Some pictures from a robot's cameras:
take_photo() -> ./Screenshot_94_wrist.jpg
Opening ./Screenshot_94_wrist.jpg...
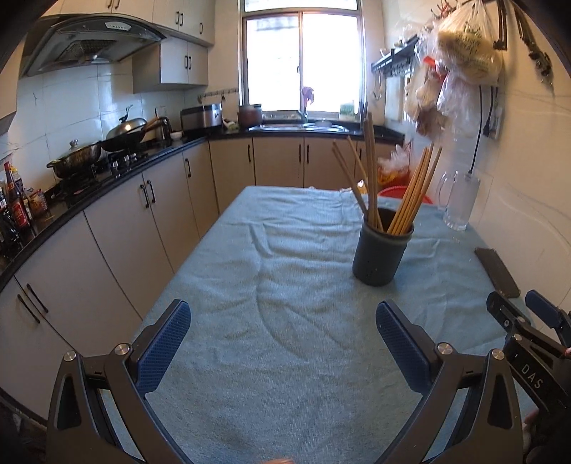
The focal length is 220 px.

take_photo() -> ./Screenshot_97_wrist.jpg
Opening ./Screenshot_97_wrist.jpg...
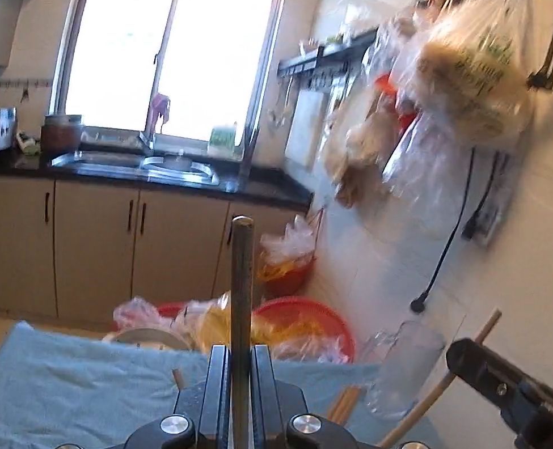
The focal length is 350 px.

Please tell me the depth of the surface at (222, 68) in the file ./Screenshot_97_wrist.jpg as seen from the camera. Around 1.816 m.
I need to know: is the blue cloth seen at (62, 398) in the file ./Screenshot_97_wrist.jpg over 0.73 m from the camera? No
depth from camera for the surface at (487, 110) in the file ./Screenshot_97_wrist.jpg 0.476 m or so.
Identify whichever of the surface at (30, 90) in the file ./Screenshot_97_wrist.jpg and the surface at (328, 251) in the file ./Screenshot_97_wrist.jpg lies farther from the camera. That's the surface at (30, 90) in the file ./Screenshot_97_wrist.jpg.
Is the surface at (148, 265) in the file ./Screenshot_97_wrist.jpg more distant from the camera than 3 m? No
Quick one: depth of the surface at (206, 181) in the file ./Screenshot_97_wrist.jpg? Somewhere near 1.447 m.
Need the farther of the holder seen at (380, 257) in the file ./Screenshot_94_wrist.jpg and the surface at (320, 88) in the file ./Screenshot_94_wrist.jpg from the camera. the surface at (320, 88) in the file ./Screenshot_94_wrist.jpg
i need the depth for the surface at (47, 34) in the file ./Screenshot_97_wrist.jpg Looks like 1.395 m.
